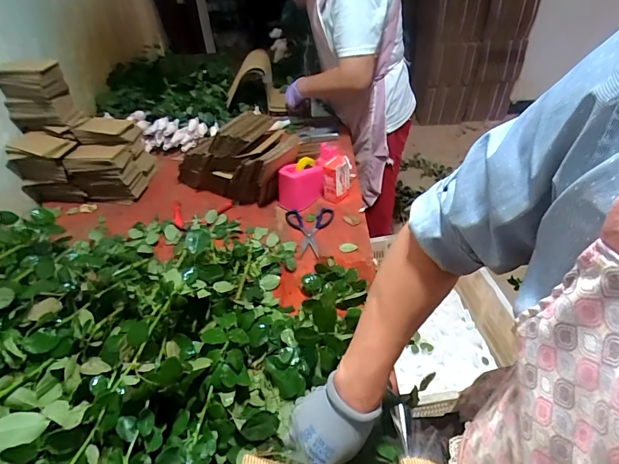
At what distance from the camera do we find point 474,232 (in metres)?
0.363

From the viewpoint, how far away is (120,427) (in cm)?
50.2

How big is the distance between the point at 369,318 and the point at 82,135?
100.2cm

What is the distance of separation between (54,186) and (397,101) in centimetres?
109.8

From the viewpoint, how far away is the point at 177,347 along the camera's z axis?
0.588m

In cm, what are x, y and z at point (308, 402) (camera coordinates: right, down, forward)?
(-0.1, 21.3, 49.6)

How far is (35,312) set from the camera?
585 millimetres

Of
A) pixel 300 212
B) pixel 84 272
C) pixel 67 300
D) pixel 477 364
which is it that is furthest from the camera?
pixel 477 364

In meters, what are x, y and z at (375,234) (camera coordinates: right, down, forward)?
(0.269, 0.009, 1.634)

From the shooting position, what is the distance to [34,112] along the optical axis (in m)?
1.052

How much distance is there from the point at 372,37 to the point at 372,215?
2.162 ft

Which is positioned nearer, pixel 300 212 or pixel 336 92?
pixel 300 212

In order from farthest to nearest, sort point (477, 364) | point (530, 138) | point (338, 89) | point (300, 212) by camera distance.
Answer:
1. point (477, 364)
2. point (338, 89)
3. point (300, 212)
4. point (530, 138)

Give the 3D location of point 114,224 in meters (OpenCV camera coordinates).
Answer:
(-0.571, -0.022, 1.165)

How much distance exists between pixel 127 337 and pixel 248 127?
645mm

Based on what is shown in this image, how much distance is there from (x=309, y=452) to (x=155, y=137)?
3.756 feet

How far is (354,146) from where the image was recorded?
1454 mm

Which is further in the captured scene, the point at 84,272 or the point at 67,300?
the point at 84,272

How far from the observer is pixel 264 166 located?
990 mm

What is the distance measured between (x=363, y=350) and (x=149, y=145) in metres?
1.068

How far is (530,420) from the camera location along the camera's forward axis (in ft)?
0.871

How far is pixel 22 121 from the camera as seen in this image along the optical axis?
108.1 centimetres

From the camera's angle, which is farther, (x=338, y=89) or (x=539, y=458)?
(x=338, y=89)
